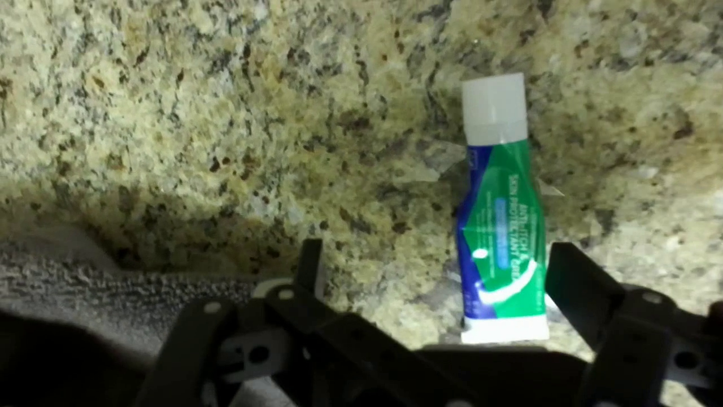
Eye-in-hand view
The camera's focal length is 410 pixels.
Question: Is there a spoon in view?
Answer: No, there isn't.

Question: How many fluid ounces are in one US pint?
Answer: There are 16 US fluid ounces in one US pint.

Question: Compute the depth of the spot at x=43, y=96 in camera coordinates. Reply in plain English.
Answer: The camera is 22.4 cm from the spot at x=43, y=96.

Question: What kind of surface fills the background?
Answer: A speckled, granite-like countertop.

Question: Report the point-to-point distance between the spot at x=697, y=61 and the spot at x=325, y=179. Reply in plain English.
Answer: Approximately 15.6 cm.

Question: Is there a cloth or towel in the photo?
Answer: Yes, a grey one.

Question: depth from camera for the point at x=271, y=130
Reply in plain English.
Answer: Close to 19.9 cm.

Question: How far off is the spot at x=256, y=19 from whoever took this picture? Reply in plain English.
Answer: Depth: 19.0 cm.

